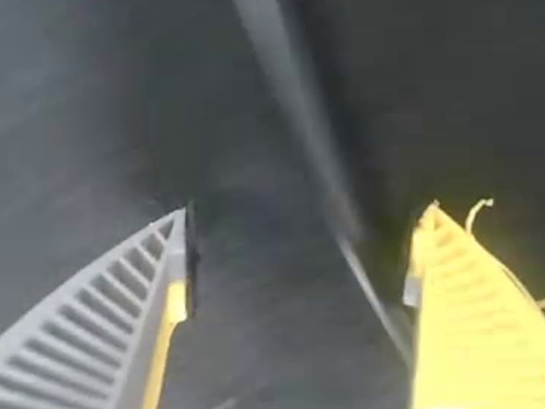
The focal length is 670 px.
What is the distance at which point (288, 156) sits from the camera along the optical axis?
0.410ft

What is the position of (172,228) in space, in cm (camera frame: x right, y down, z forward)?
(-1.8, 0.4, 12.0)

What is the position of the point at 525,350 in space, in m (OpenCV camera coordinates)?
(0.034, 0.019, 0.093)

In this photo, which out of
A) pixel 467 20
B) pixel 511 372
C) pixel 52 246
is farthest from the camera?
pixel 52 246

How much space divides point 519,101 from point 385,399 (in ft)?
0.215

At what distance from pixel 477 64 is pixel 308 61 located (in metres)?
0.030

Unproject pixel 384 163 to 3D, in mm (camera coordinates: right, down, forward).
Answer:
(21, -8, 125)

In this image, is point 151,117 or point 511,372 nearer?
point 511,372

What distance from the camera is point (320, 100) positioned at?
0.397 ft

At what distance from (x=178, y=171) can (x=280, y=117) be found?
0.022 metres

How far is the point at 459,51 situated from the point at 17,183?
0.284 feet

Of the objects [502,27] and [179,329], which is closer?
[502,27]

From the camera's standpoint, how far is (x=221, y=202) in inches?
5.08

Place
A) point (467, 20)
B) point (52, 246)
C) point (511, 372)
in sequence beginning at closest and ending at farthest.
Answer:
1. point (511, 372)
2. point (467, 20)
3. point (52, 246)

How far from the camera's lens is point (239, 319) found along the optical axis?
0.452 ft

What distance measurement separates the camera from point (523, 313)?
0.100 metres

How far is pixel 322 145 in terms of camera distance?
12.4cm

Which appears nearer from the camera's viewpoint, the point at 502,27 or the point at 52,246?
the point at 502,27

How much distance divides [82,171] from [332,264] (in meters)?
0.051

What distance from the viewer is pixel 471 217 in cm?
12.8

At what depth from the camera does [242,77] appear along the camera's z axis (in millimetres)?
120

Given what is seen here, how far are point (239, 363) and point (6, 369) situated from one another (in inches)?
2.36

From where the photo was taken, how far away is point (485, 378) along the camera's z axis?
0.089 meters
